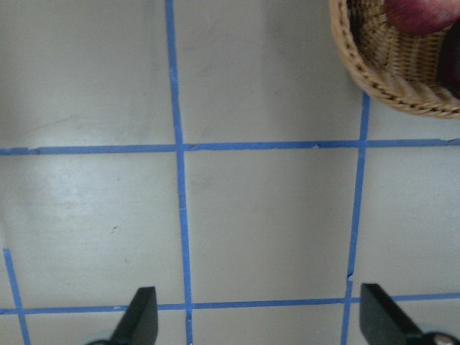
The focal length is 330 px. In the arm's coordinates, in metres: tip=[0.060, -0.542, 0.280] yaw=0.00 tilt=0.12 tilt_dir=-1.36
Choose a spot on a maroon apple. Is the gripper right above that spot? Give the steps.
Maroon apple: at (415, 17)
Spot straight below the gripper: (235, 171)
Gap right in the image ≈ 0.202 m
Gap up in the image ≈ 0.180 m
Image right, in the arm's axes = (cos(yaw), sin(yaw)) = (cos(0.00), sin(0.00)) = (1.000, 0.000)
Image up, in the arm's axes = (-sin(yaw), cos(yaw)) = (0.000, 1.000)
Move = gap right * image right + gap up * image up = 0.202 * (1.000, 0.000) + 0.180 * (0.000, 1.000) = (0.202, 0.180) m
New position = tip + move = (0.060, -0.542) + (0.202, 0.180) = (0.262, -0.362) m
Length of the move = sqrt(0.202^2 + 0.180^2) = 0.271 m
Lined up (within 0.02 m)? 0.271 >= 0.02, so no
